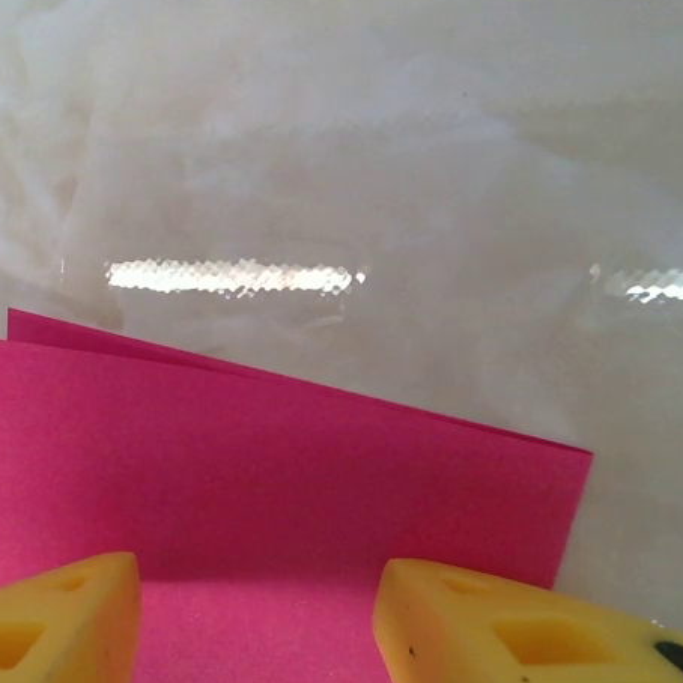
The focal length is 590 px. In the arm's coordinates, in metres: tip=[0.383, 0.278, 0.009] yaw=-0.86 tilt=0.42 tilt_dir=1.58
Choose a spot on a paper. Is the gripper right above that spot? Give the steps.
Paper: pixel (262, 494)
Going straight down, the gripper lands at: (273, 572)
Error right in the picture ≈ -0.002 m
Error up in the picture ≈ 0.013 m
Picture right, in the arm's axes = (cos(yaw), sin(yaw)) = (cos(-0.86), sin(-0.86)) = (0.652, -0.758)
Picture up, in the arm's axes = (-sin(yaw), cos(yaw)) = (0.758, 0.652)
Move = error right · picture right + error up · picture up = -0.002 · (0.652, -0.758) + 0.013 · (0.758, 0.652) = (0.009, 0.010) m
New position = tip + move = (0.383, 0.278) + (0.009, 0.010) = (0.392, 0.288) m
Distance to move = √(0.009² + 0.010²) = 0.013 m
Lined up (within 0.02 m)? 0.013 < 0.02, so yes
